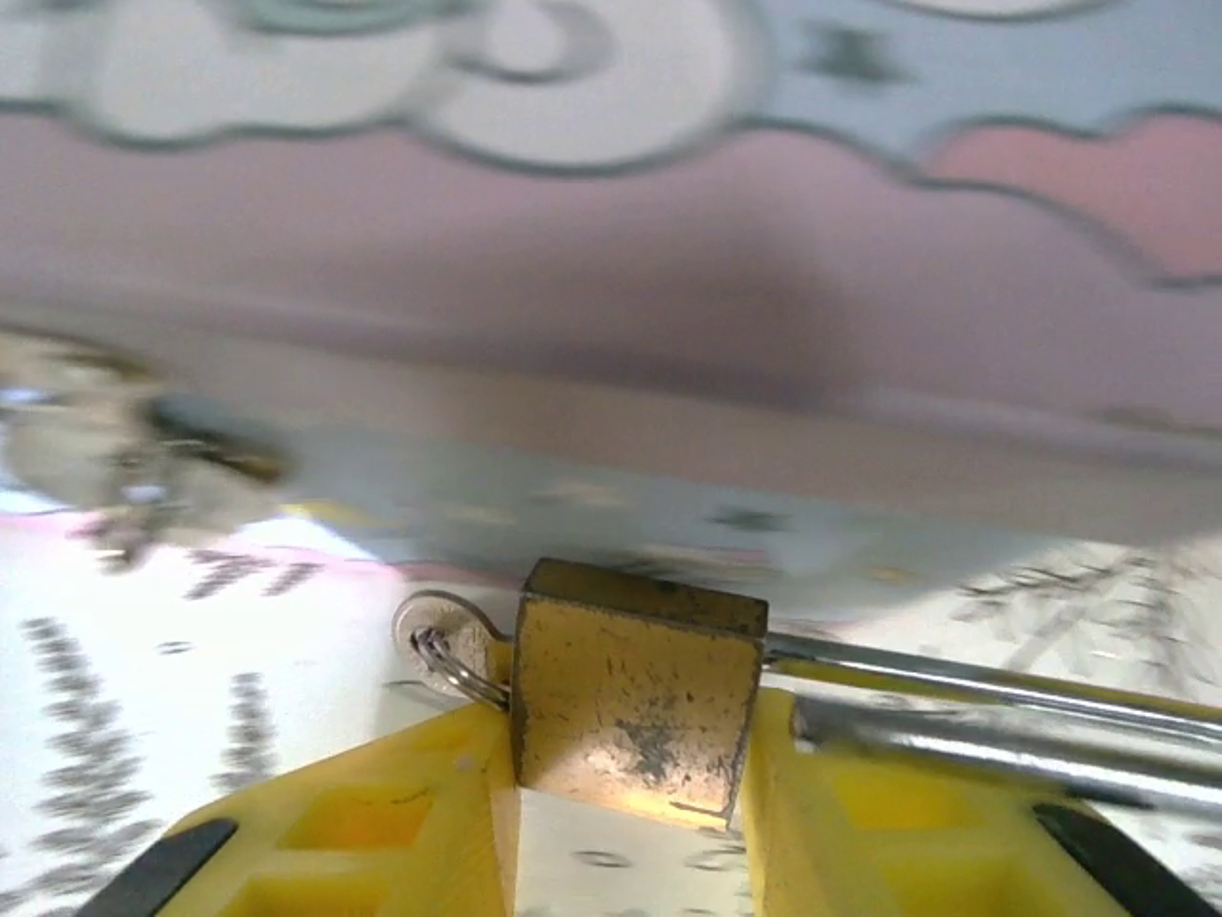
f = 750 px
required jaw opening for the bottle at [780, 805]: not in view
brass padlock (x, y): [636, 684]
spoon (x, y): spoon not found
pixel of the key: [432, 627]
